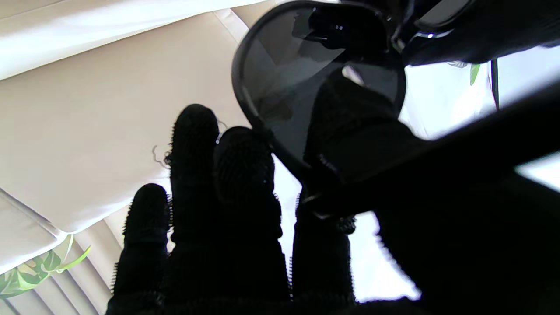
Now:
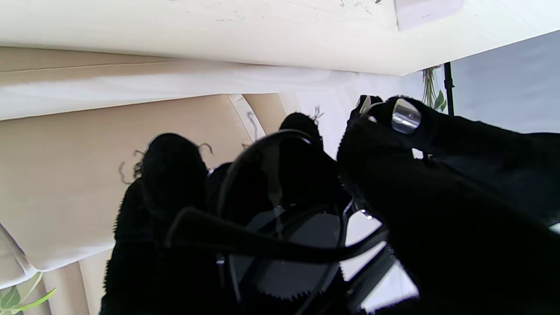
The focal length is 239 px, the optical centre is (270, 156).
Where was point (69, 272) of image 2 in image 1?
[98, 230]
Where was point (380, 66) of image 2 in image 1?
out of view
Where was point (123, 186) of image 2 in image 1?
[124, 139]
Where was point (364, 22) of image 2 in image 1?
out of view
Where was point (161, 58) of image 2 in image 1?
out of view
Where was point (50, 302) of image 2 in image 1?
[89, 257]
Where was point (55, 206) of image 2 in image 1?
[61, 171]
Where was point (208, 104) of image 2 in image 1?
[192, 28]
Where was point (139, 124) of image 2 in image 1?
[120, 68]
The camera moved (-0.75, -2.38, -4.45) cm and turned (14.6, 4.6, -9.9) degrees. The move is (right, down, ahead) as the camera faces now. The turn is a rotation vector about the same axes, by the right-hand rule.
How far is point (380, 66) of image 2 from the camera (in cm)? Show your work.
In image 1: out of view, so can't triangulate
Depth by eye ≈ 67.9 cm
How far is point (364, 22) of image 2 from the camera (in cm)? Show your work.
In image 1: out of view, so can't triangulate
Depth by eye ≈ 40.2 cm
